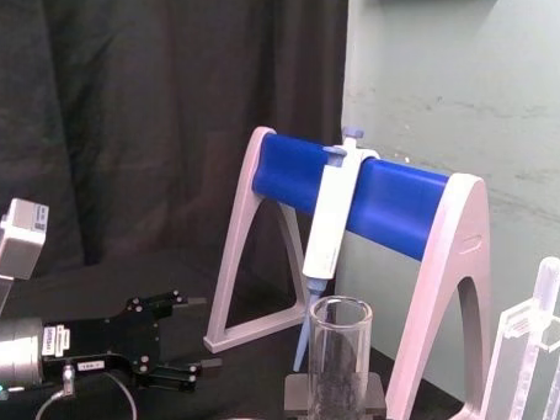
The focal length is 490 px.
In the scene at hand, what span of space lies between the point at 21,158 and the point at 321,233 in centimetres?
53.0

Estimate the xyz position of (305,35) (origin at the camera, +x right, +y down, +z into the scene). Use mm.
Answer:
(47, -316, 891)

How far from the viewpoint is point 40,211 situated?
339 mm

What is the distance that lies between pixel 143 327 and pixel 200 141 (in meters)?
0.498

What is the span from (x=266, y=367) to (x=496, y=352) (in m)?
0.305

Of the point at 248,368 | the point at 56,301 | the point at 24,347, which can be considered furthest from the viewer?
the point at 56,301

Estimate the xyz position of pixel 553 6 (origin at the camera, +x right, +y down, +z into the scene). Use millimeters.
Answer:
(370, -275, 653)

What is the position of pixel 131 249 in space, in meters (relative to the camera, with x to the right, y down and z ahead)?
(-0.271, 0.072, 0.888)

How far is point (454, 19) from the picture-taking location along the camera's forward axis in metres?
0.769

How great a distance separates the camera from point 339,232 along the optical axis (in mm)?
436

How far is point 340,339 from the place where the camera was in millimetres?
129

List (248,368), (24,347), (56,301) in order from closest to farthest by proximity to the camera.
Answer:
1. (24,347)
2. (248,368)
3. (56,301)

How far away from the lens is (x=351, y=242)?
105.1cm

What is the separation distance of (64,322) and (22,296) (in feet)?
1.197

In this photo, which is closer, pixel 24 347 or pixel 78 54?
pixel 24 347

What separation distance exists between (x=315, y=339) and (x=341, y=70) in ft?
2.882

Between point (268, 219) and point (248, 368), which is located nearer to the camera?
point (248, 368)

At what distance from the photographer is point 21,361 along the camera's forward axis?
15.23 inches

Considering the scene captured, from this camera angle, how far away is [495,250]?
0.783 meters

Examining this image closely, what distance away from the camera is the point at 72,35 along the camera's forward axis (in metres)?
0.734

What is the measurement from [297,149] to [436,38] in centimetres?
43.4

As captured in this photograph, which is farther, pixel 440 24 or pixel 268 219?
pixel 268 219

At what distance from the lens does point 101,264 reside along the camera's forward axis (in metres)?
0.846
